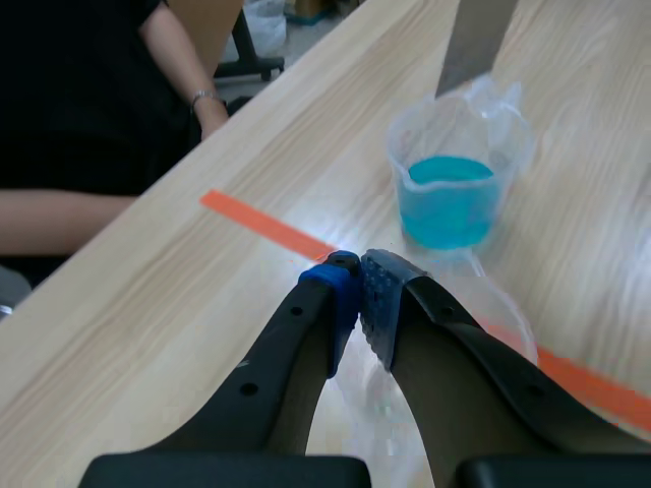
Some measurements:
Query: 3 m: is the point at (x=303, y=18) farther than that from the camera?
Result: no
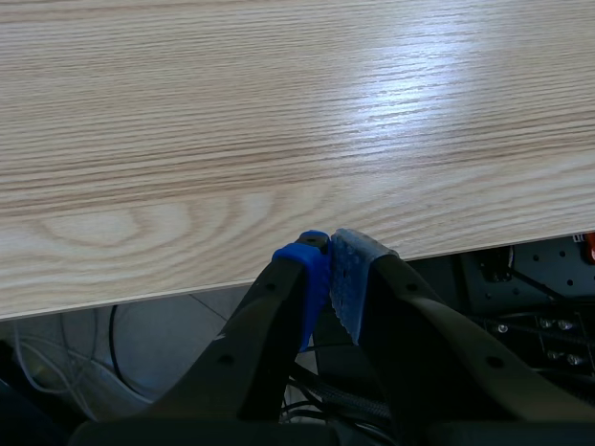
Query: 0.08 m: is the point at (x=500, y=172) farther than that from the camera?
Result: yes
